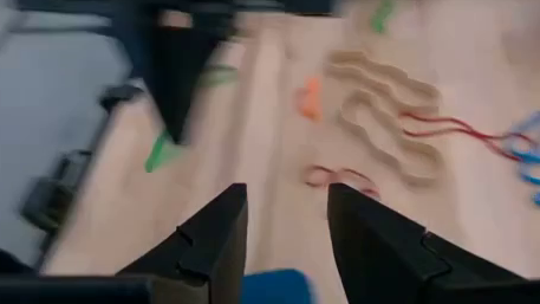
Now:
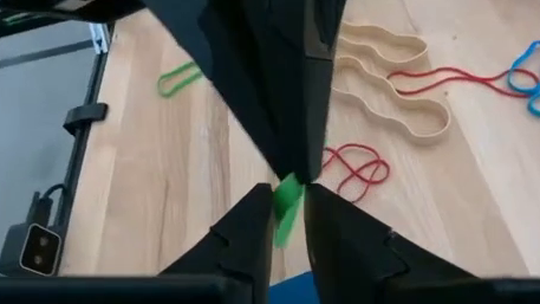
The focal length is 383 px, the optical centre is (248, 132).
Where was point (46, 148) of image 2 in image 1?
[74, 117]
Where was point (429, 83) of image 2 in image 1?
[433, 129]
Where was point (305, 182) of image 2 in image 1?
moved
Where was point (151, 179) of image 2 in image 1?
[165, 163]
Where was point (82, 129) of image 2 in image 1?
[114, 107]
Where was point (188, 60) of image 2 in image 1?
[220, 64]
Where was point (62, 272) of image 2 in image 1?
[70, 227]
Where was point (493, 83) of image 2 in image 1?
[493, 141]
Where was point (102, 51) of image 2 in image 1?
hidden
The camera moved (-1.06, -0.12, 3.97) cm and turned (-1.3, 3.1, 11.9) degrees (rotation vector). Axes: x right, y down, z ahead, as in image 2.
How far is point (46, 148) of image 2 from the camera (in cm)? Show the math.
Same point in image 1: (74, 117)
Lens distortion: small
Corrected for the turn = (74, 117) rotated by (1.3, -3.1, -11.9) degrees = (48, 147)
Parallax in x = 48 − 46 = 2 px, too small to triangulate
Depth by eye ≈ 170.5 cm
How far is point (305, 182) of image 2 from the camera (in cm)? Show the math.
Same point in image 1: it moved, so can't triangulate
Depth by eye ≈ 10.9 cm
